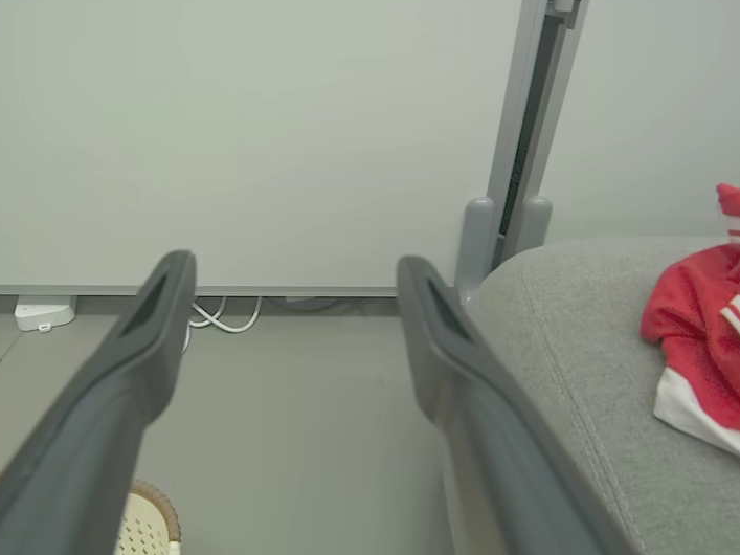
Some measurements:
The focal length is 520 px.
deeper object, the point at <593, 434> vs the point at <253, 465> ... The point at <253, 465>.
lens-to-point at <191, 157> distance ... 67 cm.
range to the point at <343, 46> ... 60 cm.
